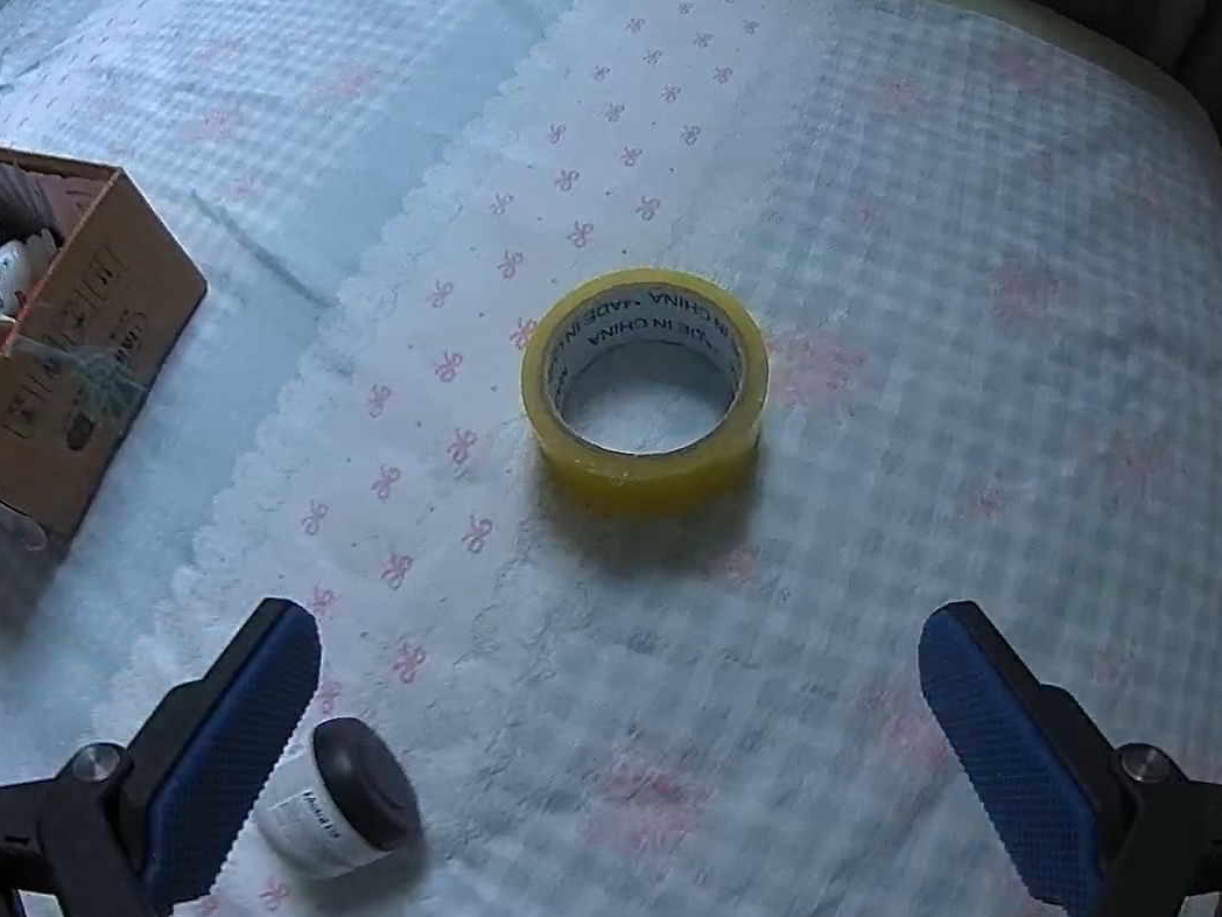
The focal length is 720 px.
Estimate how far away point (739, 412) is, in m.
0.254
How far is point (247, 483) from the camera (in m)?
0.297
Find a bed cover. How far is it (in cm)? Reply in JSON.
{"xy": [713, 880], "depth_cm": 20.9}
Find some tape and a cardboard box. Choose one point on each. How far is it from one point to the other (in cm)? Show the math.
Tape: pixel (641, 306), depth ≈ 29.8 cm
Cardboard box: pixel (117, 295), depth ≈ 28.5 cm
Difference in the image plane ≈ 25.5 cm
Depth difference = 29.8 - 28.5 = 1.3 cm
Total distance = sqrt(difference in the image plane^2 + depth difference^2) = sqrt(25.5^2 + 1.3^2) = 25.5 cm
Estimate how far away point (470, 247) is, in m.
0.344
